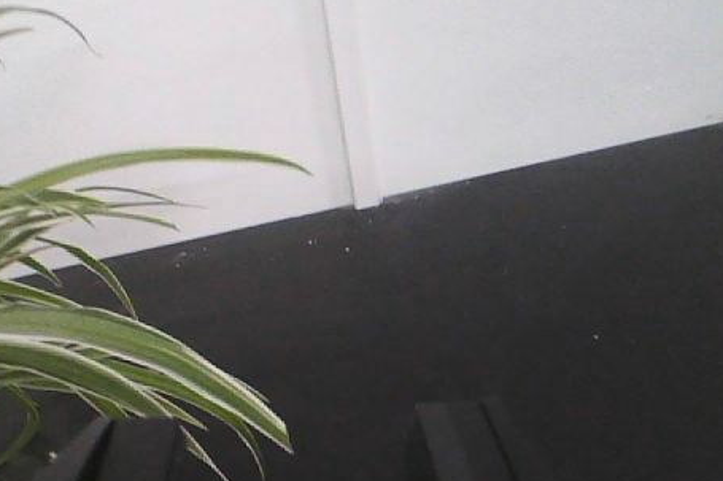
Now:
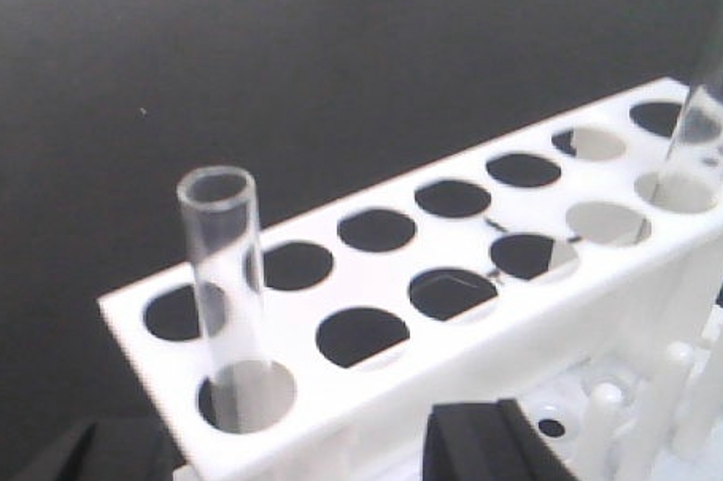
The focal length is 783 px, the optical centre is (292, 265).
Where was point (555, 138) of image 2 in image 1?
out of view
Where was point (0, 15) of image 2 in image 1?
[459, 213]
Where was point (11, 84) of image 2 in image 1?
[476, 289]
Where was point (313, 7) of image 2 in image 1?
out of view
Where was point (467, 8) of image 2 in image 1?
out of view
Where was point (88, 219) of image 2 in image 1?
[554, 444]
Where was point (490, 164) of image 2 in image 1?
out of view
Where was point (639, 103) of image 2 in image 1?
out of view
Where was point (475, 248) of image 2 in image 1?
out of view
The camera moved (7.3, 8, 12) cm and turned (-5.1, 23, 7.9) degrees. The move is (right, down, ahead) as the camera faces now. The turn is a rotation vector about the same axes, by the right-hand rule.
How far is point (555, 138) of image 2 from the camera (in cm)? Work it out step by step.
Match in image 1: out of view, so can't triangulate
Estimated depth ≈ 27.3 cm
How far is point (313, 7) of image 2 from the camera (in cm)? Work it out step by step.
Match in image 1: out of view, so can't triangulate
Estimated depth ≈ 60.5 cm
